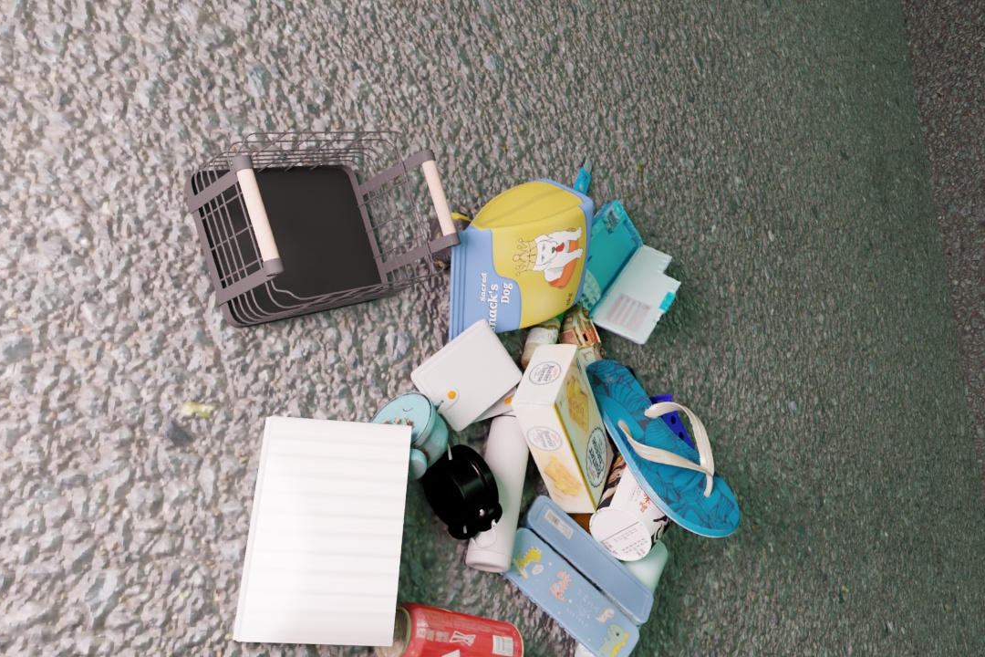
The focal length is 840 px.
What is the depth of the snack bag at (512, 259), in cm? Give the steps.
Opposite edges: (521, 183), (520, 328)
Physical span across the line of sight ~ 18.0 cm
Apparent span = sqrt((521 - 520)**2 + (328 - 183)**2) = 145 px
Distance = focal length * physical span / apparent span = 840 * 18.0 / 145 = 104.3 cm
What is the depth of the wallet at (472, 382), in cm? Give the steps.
Opposite edges: (420, 392), (496, 333)
Physical span across the line of sight ~ 11.5 cm
Apparent span = sqrt((496 - 420)**2 + (392 - 333)**2) = 96 px
Distance = focal length * physical span / apparent span = 840 * 11.5 / 96 = 100.6 cm
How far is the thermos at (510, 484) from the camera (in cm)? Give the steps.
Opposite edges: (513, 414), (486, 571)
Physical span across the line of sight ~ 19.5 cm
Apparent span = sqrt((513 - 486)**2 + (571 - 414)**2) = 159 px
Distance = focal length * physical span / apparent span = 840 * 19.5 / 159 = 103.0 cm
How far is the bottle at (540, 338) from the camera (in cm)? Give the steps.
Opposite edges: (560, 315), (523, 368)
Physical span across the line of sight ~ 8.9 cm
Apparent span = sqrt((560 - 523)**2 + (368 - 315)**2) = 65 px
Distance = focal length * physical span / apparent span = 840 * 8.9 / 65 = 115.0 cm
